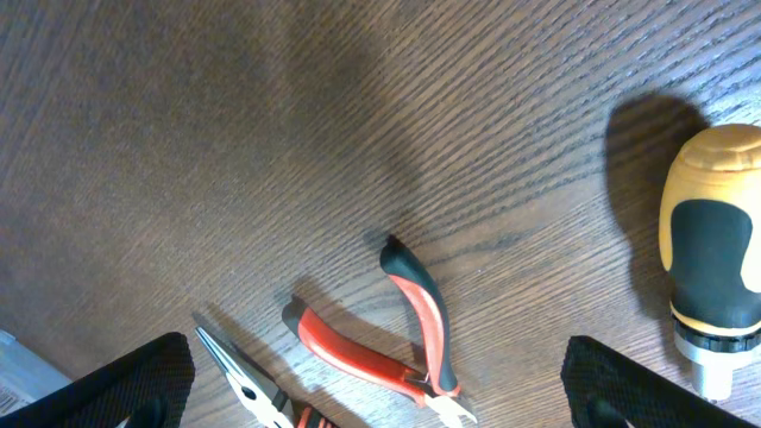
Input: Sideways distance, fingertips to the screwdriver at (709, 243)? Tell me briefly.
Output: Close to 9.6 cm to the right.
Input: What's the tool-frame vertical offset between the gripper's line and the pliers at (345, 354)? Answer in a sentence.
Output: You need 6.8 cm down.
Input: For alignment with the screwdriver at (709, 243), how much vertical motion in the tool frame does the gripper need? Answer in a sentence.
Output: It's 1.7 cm up.
Input: Tell me which way, left or right, the TCP should go for the pliers at (345, 354). Tell me briefly.
Output: Looks like left.
Input: Quick check: fingertips to the screwdriver at (709, 243), along the approach axis, how far? Tell me briefly.
Output: Approximately 2.5 cm.
